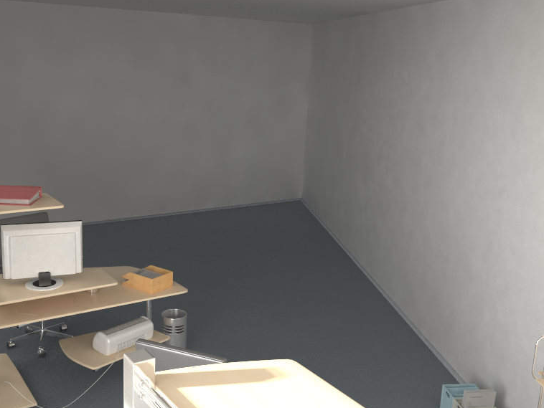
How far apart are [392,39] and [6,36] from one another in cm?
473

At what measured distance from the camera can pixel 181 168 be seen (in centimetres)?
968

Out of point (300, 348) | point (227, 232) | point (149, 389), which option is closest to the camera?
point (149, 389)

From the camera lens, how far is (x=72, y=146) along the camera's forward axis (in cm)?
861

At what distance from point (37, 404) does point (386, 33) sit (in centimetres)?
503

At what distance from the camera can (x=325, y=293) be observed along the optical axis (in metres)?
6.84

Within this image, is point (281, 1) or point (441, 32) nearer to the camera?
point (441, 32)

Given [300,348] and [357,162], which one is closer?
[300,348]

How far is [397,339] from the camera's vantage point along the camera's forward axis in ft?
19.1

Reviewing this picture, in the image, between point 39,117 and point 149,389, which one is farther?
point 39,117

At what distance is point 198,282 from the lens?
22.8 feet

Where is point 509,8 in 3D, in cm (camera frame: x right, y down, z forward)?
(165, -136, 445)

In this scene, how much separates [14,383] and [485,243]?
139 inches

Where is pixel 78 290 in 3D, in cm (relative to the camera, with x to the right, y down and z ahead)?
(-129, 57, 421)

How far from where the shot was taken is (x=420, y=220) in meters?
5.97

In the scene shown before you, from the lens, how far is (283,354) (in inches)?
213

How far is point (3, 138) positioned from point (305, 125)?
4.95 meters

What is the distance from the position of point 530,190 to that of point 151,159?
624 cm

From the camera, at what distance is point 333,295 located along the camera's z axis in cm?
680

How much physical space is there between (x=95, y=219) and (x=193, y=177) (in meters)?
1.65

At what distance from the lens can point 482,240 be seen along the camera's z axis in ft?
15.8

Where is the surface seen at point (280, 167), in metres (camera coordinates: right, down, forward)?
(0.14, -0.62, 10.80)

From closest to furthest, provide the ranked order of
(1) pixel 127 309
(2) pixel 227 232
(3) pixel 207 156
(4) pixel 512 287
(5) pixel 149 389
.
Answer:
1. (5) pixel 149 389
2. (4) pixel 512 287
3. (1) pixel 127 309
4. (2) pixel 227 232
5. (3) pixel 207 156
